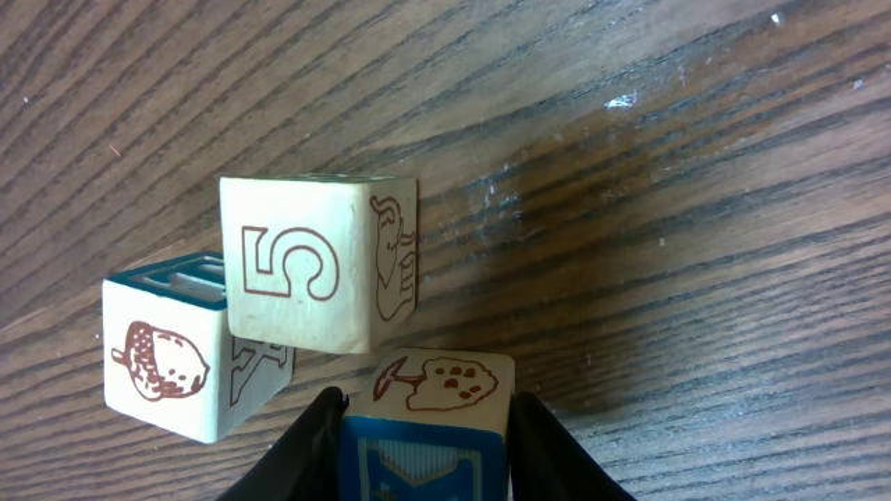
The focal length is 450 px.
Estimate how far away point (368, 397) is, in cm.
8.3
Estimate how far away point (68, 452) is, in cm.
15.2
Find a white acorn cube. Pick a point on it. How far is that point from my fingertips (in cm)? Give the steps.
Where the fingertips would meet: at (440, 414), depth ≈ 9.5 cm
White acorn cube: at (192, 376), depth ≈ 9.1 cm
Ahead = object depth - fingertip depth = 9.1 - 9.5 = -0.4 cm
Right of the fingertips ≈ -5.1 cm
Down from the fingertips ≈ -0.9 cm
Straight-line distance = sqrt(ahead^2 + right^2 + down^2) = sqrt((-0.4)^2 + (-5.1)^2 + (-0.9)^2) = 5.2 cm
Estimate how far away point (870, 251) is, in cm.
8.3
